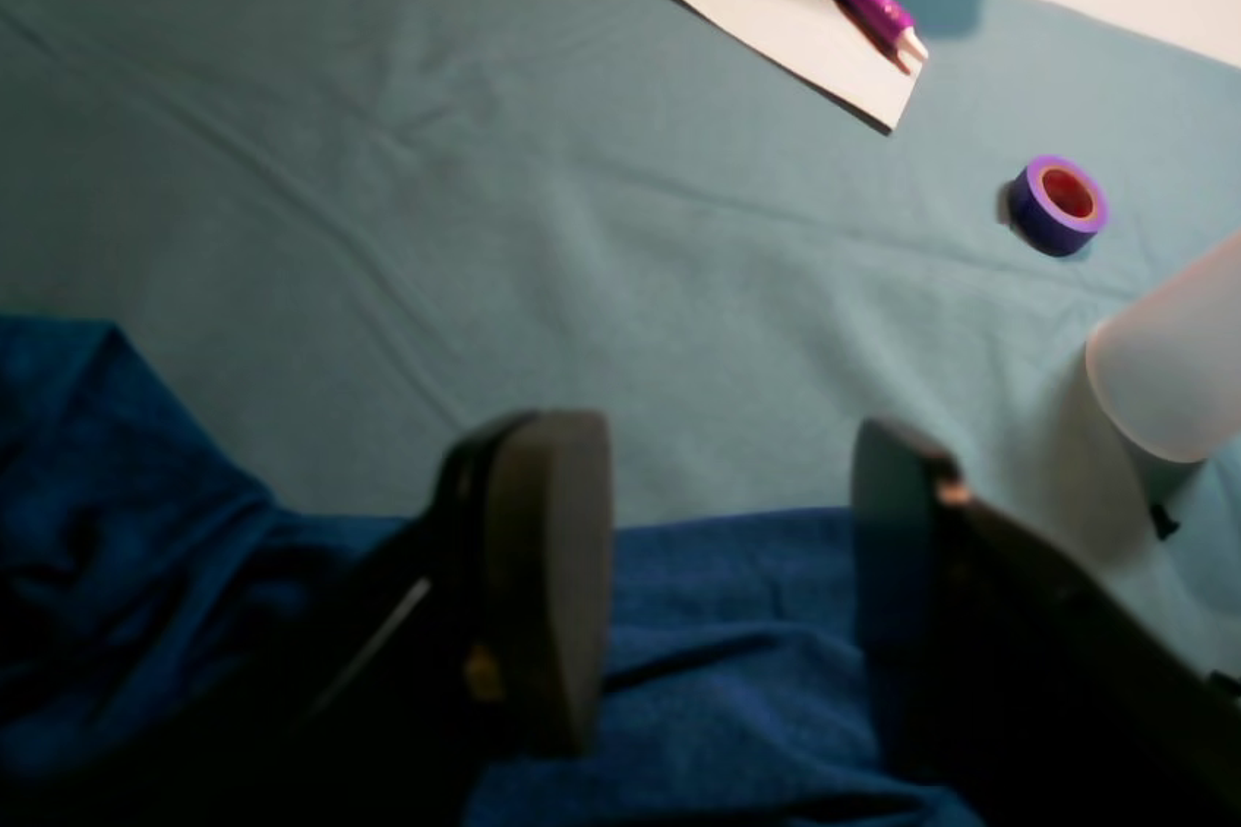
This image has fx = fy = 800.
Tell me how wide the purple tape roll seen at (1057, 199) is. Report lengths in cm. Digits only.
4.7
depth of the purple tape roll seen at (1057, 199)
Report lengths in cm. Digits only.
41.8
